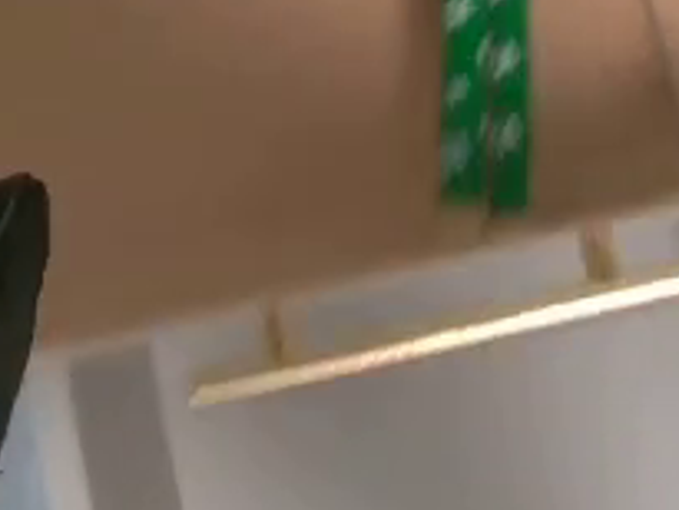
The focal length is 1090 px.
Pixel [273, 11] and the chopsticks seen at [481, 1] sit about 0.04 m from each other.
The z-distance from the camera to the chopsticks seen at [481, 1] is 0.20 m.
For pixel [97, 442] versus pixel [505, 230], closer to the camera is pixel [505, 230].
